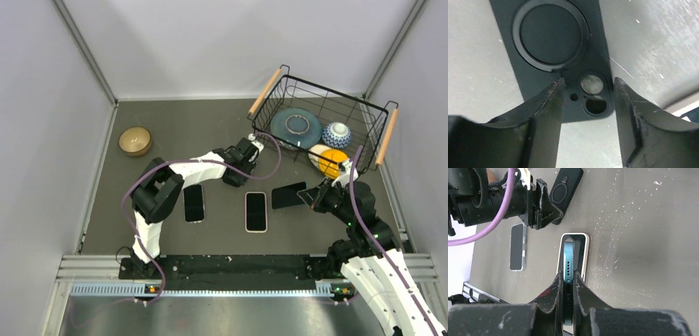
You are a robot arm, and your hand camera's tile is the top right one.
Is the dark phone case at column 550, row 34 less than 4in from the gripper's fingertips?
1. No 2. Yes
2.
